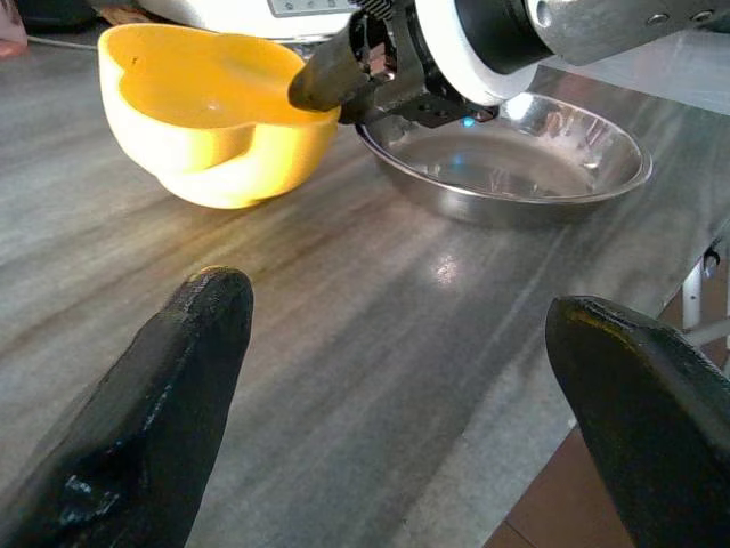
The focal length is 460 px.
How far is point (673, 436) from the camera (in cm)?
6.4
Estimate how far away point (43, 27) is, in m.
0.438
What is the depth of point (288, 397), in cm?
14.4
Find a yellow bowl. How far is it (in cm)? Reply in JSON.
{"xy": [199, 109], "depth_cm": 24.4}
